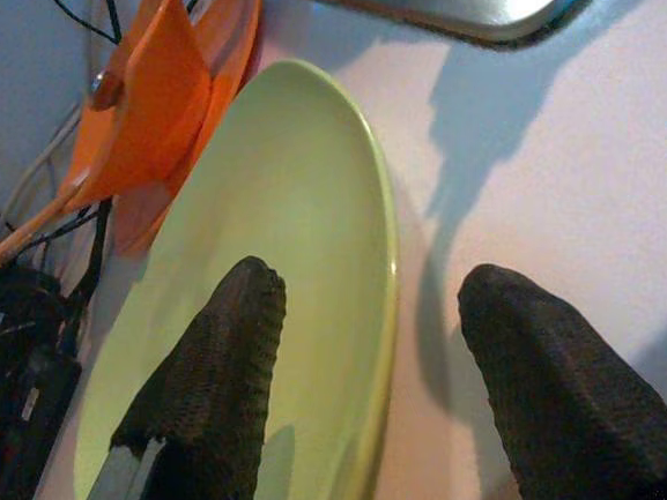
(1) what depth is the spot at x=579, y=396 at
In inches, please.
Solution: 2.4
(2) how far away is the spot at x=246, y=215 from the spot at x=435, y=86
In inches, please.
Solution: 4.3
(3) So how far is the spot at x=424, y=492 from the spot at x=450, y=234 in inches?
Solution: 2.6
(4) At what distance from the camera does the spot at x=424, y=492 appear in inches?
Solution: 4.4
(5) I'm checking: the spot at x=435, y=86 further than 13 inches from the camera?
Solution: nope
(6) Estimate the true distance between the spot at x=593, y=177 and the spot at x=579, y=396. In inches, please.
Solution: 2.6
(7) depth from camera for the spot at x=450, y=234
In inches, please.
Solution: 5.2
